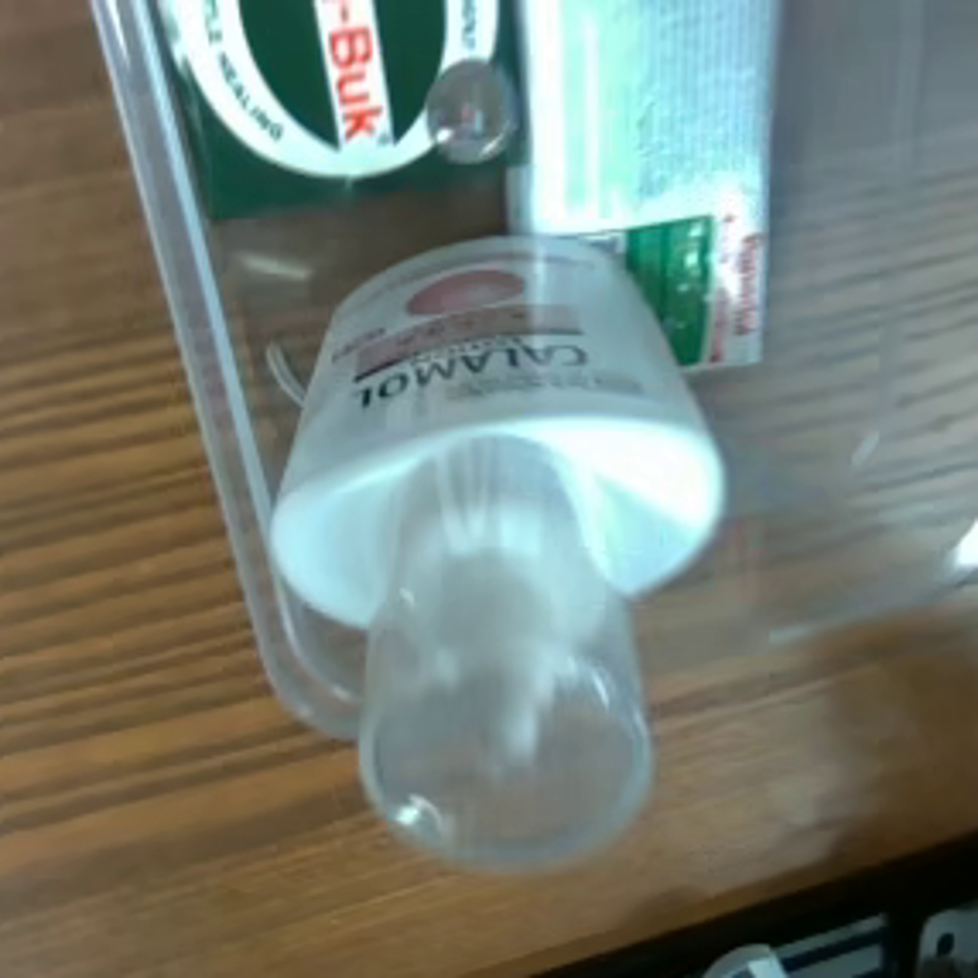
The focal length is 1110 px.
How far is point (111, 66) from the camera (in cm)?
21.3
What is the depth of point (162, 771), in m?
0.288
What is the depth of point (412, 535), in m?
0.137
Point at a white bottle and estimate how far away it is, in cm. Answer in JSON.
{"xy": [497, 500], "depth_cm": 13.3}
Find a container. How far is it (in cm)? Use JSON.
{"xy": [931, 87], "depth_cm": 25.4}
